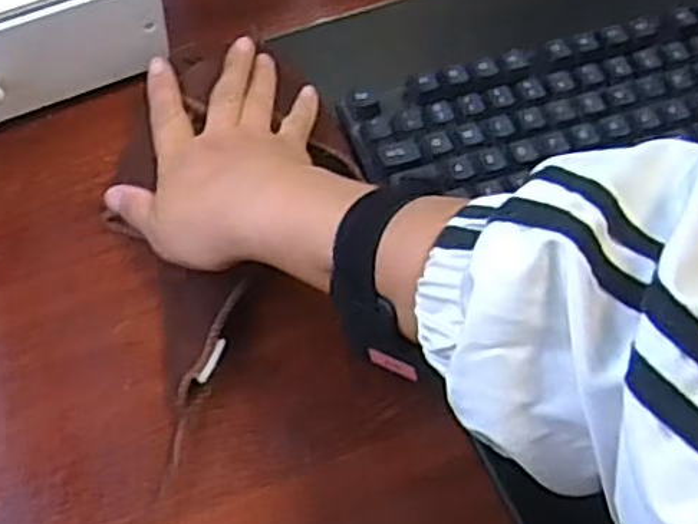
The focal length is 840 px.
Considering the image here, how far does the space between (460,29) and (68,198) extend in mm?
658

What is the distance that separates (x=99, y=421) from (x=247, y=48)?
0.236 m

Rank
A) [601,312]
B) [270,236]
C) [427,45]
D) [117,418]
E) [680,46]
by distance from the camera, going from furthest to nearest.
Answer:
[427,45]
[680,46]
[117,418]
[270,236]
[601,312]

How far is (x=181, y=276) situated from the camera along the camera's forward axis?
0.449m

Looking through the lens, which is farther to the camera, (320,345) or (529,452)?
(320,345)

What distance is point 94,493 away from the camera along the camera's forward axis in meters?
0.398

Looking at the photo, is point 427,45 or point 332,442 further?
point 427,45

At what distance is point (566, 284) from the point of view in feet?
0.908

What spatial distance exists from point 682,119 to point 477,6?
0.543 metres

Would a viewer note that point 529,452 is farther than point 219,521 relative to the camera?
No

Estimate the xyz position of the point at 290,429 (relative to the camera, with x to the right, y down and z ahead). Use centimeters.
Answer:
(-2.9, 8.1, 41.9)

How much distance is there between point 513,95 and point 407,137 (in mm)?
70

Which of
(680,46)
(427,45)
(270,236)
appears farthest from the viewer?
(427,45)

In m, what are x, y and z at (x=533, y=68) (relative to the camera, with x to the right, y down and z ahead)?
(0.108, -0.115, 0.506)

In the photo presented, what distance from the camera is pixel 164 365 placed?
1.401 feet

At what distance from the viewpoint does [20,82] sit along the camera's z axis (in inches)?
18.33

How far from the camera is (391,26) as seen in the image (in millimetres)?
1035

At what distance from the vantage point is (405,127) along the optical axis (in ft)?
1.587

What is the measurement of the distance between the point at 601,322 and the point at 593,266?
0.058 feet

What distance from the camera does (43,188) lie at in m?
0.479

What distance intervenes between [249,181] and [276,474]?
0.456 ft

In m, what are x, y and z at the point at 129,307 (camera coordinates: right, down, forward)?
(-0.117, 0.025, 0.444)

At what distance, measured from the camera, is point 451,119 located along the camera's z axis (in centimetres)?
48.5
